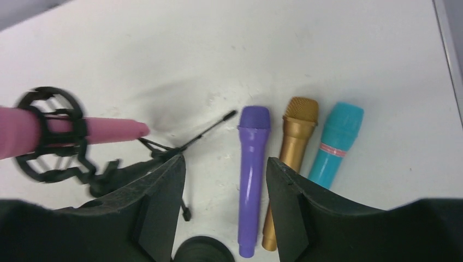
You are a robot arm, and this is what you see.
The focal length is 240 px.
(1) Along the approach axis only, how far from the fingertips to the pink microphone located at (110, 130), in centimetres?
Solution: 10.6 cm
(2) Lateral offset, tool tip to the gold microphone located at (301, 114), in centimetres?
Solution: right: 10.0 cm
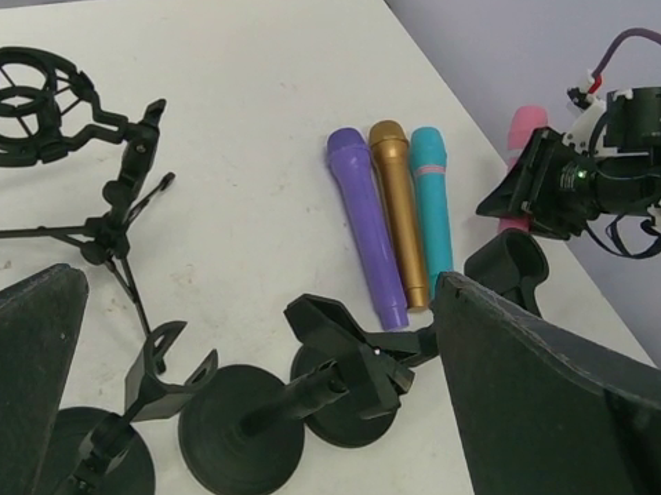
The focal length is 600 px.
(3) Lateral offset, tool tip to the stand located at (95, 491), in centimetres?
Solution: left: 9.3 cm
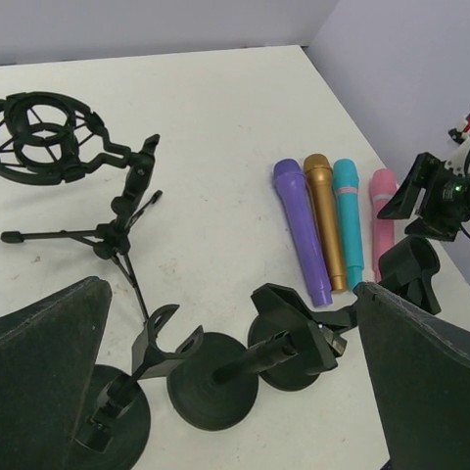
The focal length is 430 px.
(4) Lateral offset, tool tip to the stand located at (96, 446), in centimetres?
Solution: left: 9.9 cm
